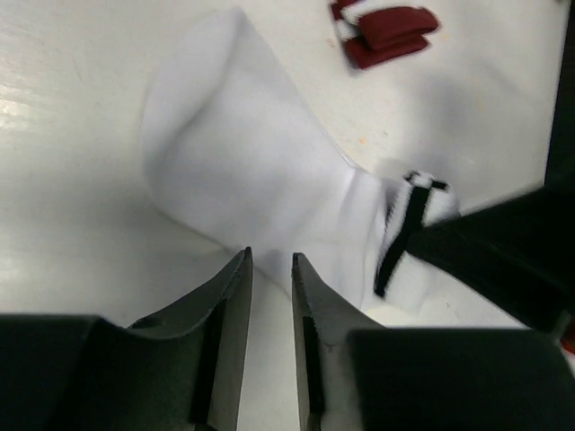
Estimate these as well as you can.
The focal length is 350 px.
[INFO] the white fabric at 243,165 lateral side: left
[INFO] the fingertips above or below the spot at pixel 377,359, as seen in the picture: above
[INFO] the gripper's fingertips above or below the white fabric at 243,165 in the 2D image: below
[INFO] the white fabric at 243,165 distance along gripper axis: 4.1 centimeters
